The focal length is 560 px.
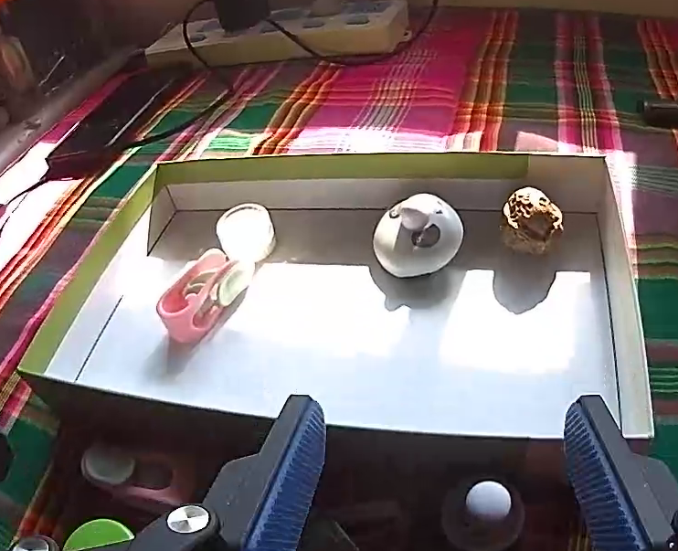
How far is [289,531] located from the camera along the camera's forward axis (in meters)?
0.09

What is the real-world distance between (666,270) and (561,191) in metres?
0.06

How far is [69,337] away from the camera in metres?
0.24

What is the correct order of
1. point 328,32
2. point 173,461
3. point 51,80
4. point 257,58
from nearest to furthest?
point 173,461, point 328,32, point 257,58, point 51,80

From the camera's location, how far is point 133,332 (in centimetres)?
26.4

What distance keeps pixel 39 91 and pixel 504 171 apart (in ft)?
1.78

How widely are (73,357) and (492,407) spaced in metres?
0.19

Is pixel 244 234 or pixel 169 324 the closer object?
pixel 169 324

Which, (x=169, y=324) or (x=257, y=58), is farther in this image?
(x=257, y=58)

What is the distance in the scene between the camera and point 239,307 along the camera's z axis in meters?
0.26

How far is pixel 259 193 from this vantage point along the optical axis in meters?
0.30

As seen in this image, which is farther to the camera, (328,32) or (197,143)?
(328,32)

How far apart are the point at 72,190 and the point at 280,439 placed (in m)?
0.35

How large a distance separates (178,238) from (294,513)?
23.5 centimetres

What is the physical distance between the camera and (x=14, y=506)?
0.21 metres

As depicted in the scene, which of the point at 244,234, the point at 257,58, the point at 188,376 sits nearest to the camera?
the point at 188,376

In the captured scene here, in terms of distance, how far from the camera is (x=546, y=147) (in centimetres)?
30.2

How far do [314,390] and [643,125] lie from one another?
26.7 centimetres

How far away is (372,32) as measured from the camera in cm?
43.6

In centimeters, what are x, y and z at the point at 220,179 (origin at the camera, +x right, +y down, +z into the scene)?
(-6.6, -5.2, 30.4)

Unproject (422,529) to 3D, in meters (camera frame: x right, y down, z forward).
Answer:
(0.025, 0.085, 0.172)

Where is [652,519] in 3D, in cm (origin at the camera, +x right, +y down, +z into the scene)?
(4.6, 3.7, 6.9)

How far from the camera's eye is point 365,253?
0.27 metres
